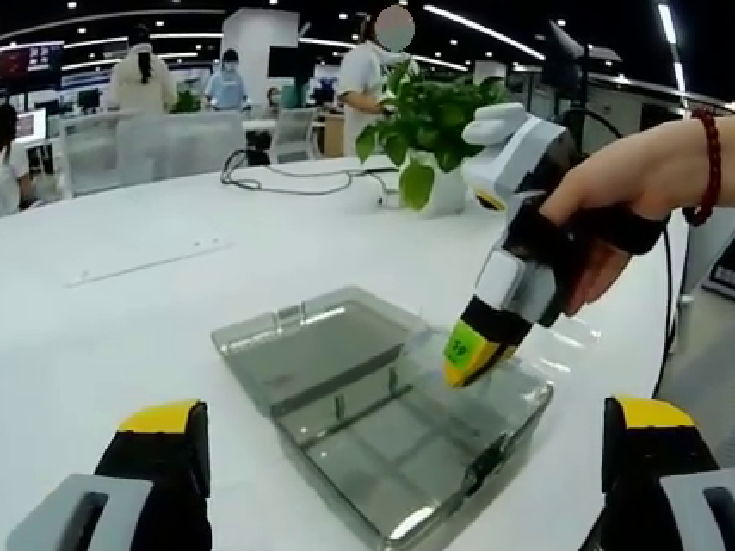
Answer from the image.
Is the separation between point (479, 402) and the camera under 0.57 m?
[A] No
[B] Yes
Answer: [B] Yes
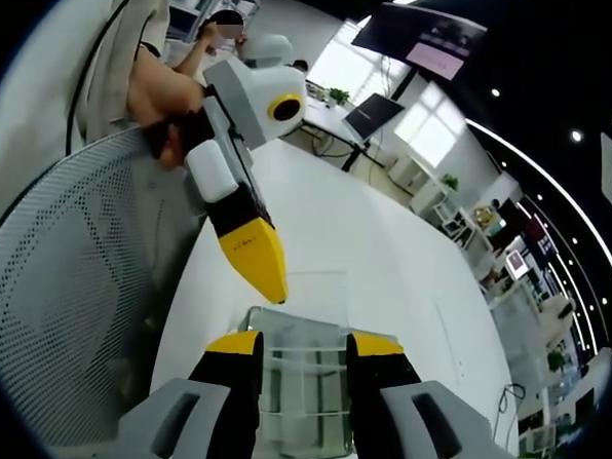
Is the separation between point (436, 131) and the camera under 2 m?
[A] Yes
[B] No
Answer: [B] No
